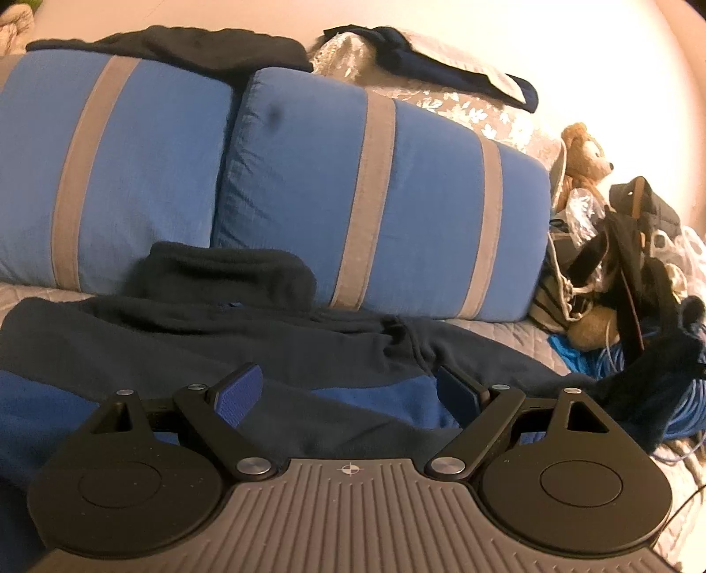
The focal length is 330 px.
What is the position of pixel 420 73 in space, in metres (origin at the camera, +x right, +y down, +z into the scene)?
(0.123, -0.389, 0.469)

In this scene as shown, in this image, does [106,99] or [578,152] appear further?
[578,152]

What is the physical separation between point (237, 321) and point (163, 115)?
0.893 feet

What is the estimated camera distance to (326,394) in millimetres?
307

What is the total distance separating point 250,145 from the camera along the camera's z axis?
359 mm

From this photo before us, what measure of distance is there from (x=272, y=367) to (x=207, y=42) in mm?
468

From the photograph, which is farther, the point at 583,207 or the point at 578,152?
the point at 578,152

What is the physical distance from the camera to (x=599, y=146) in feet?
2.380

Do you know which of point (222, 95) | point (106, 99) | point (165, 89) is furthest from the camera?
point (222, 95)

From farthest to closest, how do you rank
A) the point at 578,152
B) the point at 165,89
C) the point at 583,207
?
the point at 578,152 → the point at 583,207 → the point at 165,89

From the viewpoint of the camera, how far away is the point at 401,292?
0.468 m

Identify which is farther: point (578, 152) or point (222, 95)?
point (578, 152)

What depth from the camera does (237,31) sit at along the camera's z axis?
0.393 metres

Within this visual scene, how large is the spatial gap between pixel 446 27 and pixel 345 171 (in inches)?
24.49

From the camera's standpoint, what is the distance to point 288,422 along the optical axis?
0.789 feet

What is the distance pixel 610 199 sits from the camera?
908 mm

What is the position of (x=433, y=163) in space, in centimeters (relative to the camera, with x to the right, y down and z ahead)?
(12.1, -19.3, 44.0)

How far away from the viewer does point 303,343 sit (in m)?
0.339

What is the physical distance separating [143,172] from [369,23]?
625mm

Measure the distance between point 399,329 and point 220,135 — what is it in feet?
1.126

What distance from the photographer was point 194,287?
315 millimetres

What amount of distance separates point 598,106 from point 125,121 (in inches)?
55.57

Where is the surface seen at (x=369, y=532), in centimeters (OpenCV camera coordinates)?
(0.3, 3.8, 4.3)
